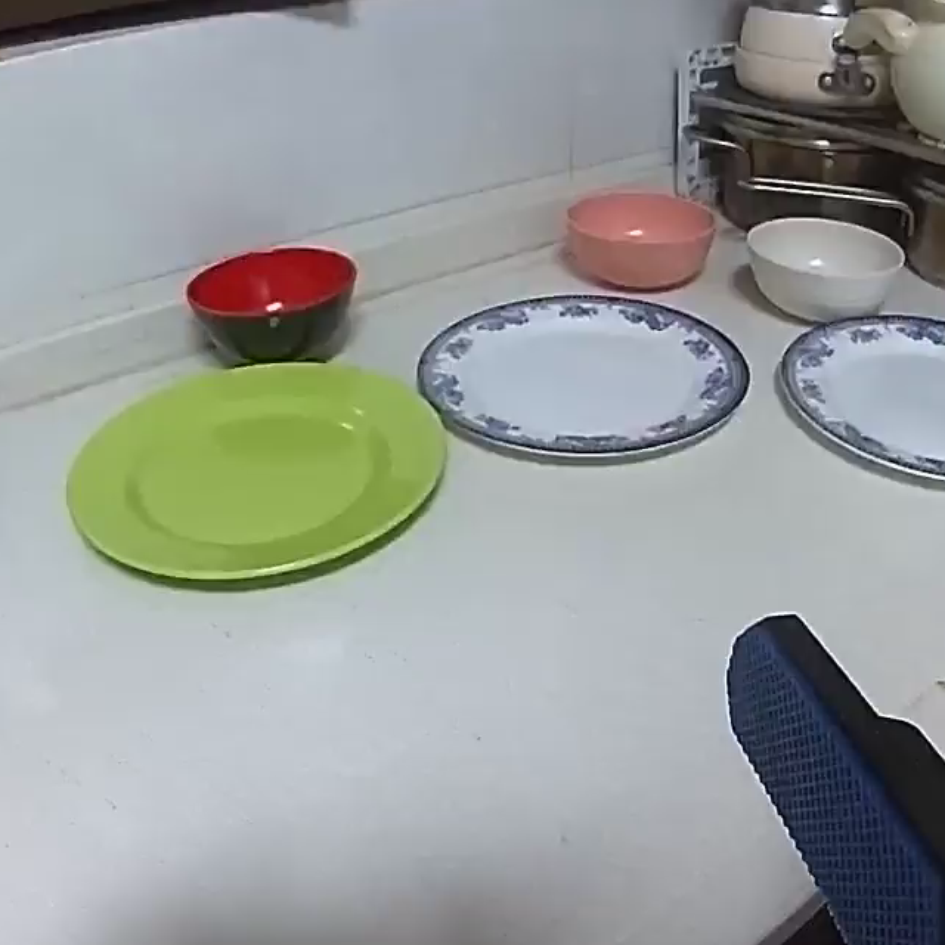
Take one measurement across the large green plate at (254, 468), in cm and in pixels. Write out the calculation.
Physical size ~ 21.7 cm
Edge pixels: (68, 494), (445, 452)
Size in pixels = sqrt((445 - 68)**2 + (494 - 452)**2) = 379 px
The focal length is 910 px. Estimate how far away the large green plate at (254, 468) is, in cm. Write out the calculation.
Distance from the camera = focal length * physical size / size in pixels = 910 * 21.7 / 379 = 52.1 cm
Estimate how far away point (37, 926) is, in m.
0.270
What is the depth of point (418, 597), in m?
0.422
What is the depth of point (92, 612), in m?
0.431
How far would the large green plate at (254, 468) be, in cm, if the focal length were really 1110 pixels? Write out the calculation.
Distance from the camera = focal length * physical size / size in pixels = 1110 * 21.7 / 379 = 63.6 cm
